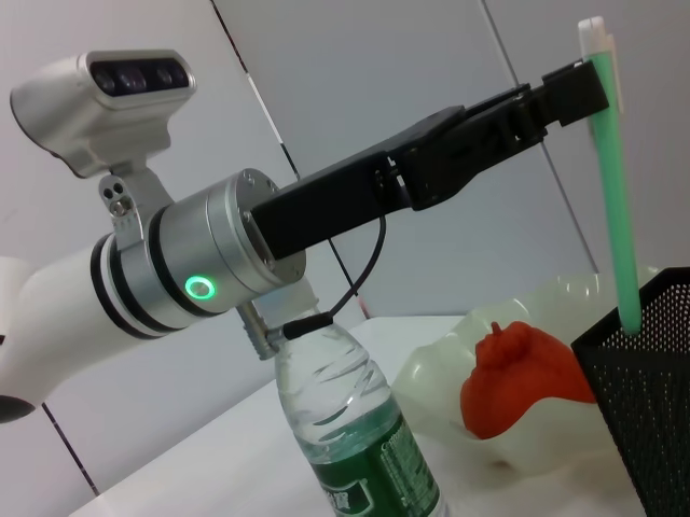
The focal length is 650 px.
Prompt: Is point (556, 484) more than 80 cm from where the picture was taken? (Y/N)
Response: N

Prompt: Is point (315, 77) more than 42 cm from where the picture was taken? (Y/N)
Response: Y

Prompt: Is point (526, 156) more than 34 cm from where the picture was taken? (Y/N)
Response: Y

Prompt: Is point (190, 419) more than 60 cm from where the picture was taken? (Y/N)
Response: Y

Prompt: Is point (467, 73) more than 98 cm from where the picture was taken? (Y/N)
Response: N

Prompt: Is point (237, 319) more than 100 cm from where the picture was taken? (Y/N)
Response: N

